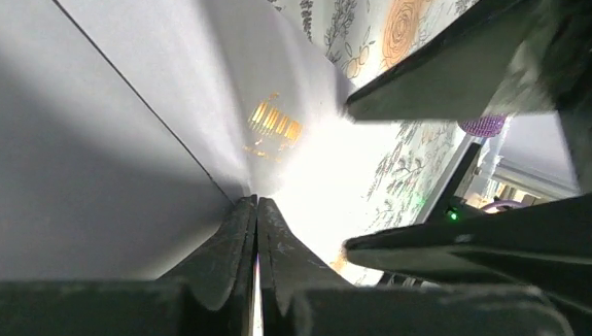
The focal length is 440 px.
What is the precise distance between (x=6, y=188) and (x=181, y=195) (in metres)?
0.049

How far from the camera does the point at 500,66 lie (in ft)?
0.489

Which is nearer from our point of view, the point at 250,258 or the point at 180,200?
the point at 250,258

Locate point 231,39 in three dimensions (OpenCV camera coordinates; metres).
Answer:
(-0.017, -0.034, 0.115)

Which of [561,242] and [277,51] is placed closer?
[561,242]

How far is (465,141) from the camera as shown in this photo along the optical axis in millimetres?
470

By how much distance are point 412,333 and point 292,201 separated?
152 millimetres

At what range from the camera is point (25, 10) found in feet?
0.228

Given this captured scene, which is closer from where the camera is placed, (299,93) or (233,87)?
(233,87)

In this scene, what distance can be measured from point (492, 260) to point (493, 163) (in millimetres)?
675

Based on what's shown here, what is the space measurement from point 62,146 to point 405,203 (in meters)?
0.300

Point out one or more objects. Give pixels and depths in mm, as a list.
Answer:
- envelope (29,103): 76 mm

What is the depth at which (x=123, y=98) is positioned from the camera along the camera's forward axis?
0.306ft

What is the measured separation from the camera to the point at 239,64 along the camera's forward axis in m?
0.121

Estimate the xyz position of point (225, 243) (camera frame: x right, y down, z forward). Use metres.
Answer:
(-0.016, 0.017, 0.098)

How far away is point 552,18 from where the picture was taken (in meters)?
0.133

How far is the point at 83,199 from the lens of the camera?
0.311 feet

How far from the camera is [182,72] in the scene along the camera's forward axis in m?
0.105
